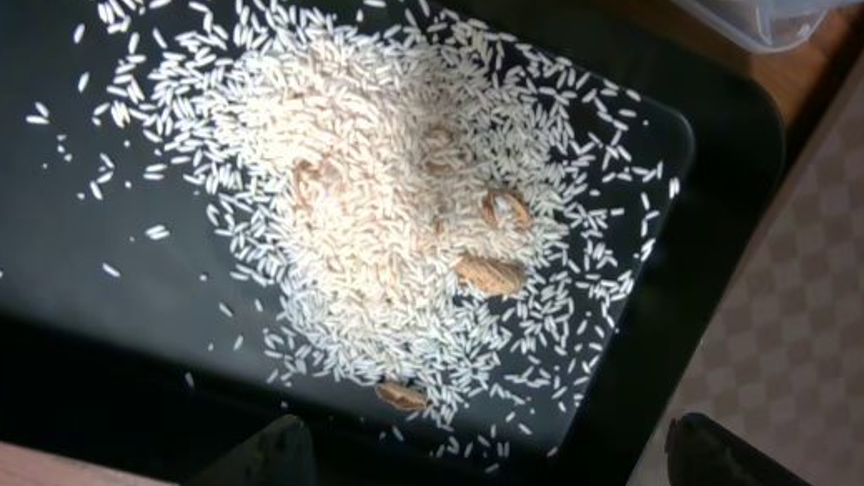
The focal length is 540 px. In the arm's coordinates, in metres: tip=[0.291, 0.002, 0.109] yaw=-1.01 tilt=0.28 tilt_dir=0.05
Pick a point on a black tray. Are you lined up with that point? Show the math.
Black tray: pixel (85, 400)
Where the gripper would land: (443, 279)
Offset right in the image ~ -0.125 m
Offset up in the image ~ -0.037 m
Image right, in the arm's axes = (cos(yaw), sin(yaw)) = (cos(-1.01), sin(-1.01)) = (0.532, -0.847)
Image up, in the arm's axes = (-sin(yaw), cos(yaw)) = (0.847, 0.532)
Move = offset right * image right + offset up * image up = -0.125 * (0.532, -0.847) + (-0.037) * (0.847, 0.532) = (-0.098, 0.086) m
Target = tip + move = (0.291, 0.002) + (-0.098, 0.086) = (0.193, 0.088) m
Distance to move = sqrt((-0.098)**2 + 0.086**2) = 0.130 m
Lined up (within 0.02 m)? 0.130 >= 0.02, so no
